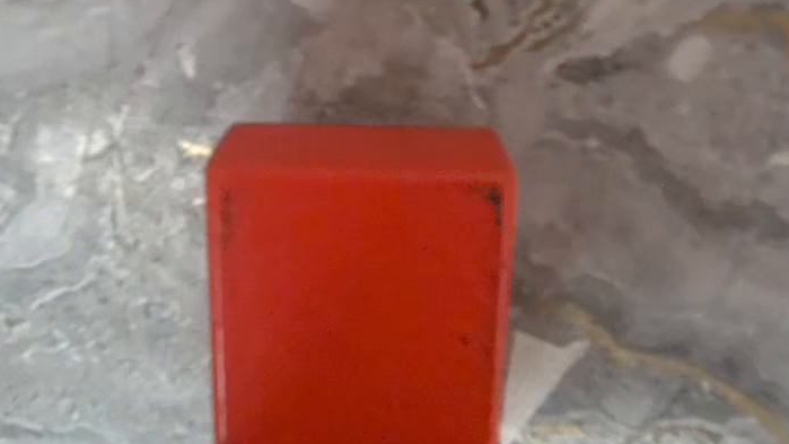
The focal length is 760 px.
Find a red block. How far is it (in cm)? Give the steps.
Position in the image: (358, 225)
Opposite edges: (214, 415), (495, 421)
Apparent size = sqrt((495 - 214)^2 + (421 - 415)^2) = 281 px
Real size ≈ 2.7 cm
Distance from the camera = focal length * real size / apparent size = 760 * 2.7 / 281 = 7.3 cm
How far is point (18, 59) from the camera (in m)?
0.095
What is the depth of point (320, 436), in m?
0.074
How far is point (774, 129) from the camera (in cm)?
8.9
